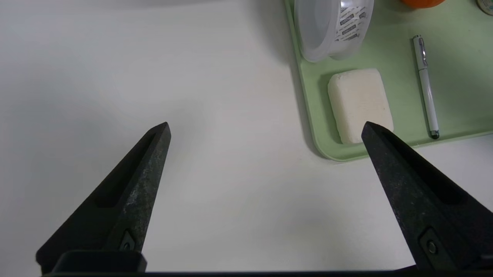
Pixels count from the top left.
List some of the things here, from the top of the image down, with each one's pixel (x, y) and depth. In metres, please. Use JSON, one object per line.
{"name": "clear plastic container", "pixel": [336, 29], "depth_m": 0.232}
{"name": "green tray", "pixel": [458, 35], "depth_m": 0.343}
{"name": "white stylus pen", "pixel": [418, 40], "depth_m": 0.327}
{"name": "white soap bar", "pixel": [357, 97], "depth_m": 0.286}

